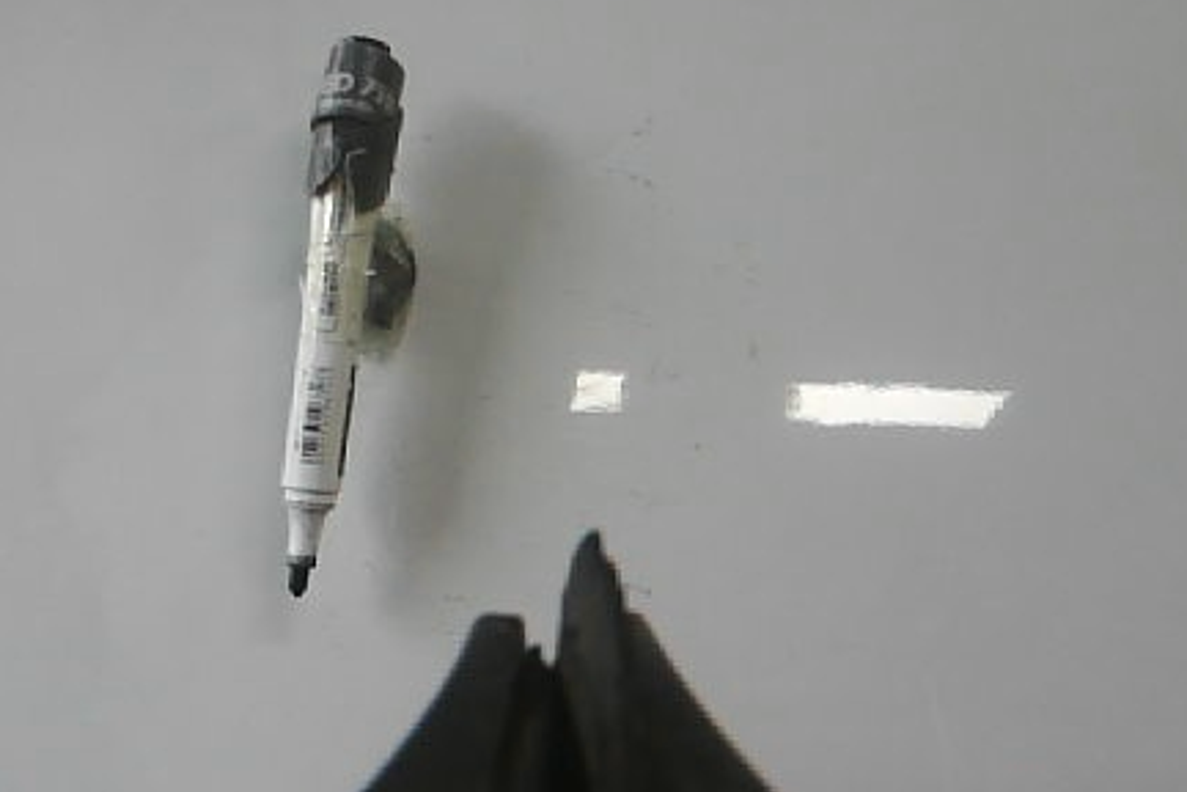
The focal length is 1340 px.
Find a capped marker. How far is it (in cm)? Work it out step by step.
Location: (331, 328)
Edge pixels: (324, 525), (362, 37)
Apparent span = sqrt((362 - 324)**2 + (525 - 37)**2) = 489 px
Actual span ~ 11.8 cm
Depth = focal length * actual span / apparent span = 1340 * 11.8 / 489 = 32.3 cm
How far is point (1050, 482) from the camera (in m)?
0.360
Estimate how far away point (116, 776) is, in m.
0.344
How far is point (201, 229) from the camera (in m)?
0.352
